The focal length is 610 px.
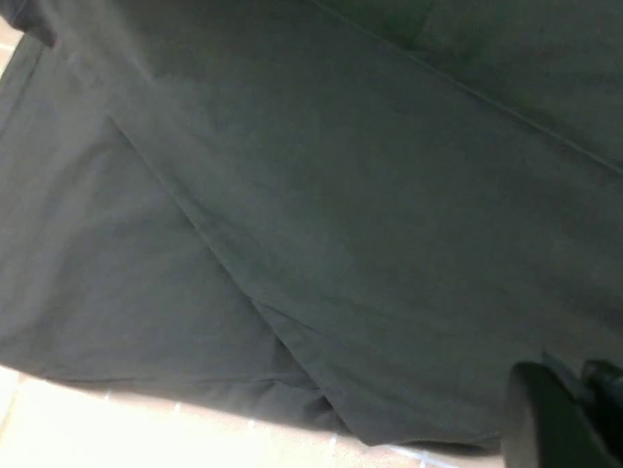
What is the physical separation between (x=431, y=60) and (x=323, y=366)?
19.2 centimetres

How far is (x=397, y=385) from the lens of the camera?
32.3 centimetres

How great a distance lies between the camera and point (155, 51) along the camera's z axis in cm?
43.0

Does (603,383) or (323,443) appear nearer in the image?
(603,383)

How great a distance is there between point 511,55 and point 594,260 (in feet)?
0.421

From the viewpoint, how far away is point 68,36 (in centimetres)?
46.6

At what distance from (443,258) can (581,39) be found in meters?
0.147

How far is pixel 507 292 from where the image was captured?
320mm

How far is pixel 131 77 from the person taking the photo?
435 millimetres

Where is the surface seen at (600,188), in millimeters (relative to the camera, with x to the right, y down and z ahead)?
(151, -24, 321)

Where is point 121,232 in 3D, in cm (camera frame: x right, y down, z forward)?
(-12.7, -0.1, 41.4)

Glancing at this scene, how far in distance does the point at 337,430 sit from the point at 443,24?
0.245 metres

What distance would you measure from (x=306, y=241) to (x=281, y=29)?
0.149 meters

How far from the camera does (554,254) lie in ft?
1.046

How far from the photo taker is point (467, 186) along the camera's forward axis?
1.128 ft

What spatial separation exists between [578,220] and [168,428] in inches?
10.04

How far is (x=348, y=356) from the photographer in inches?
13.22

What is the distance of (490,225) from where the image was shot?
0.334 m

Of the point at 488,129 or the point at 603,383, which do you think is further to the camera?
the point at 488,129

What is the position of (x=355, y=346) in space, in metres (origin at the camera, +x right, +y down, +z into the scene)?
(0.024, 0.062, 0.336)
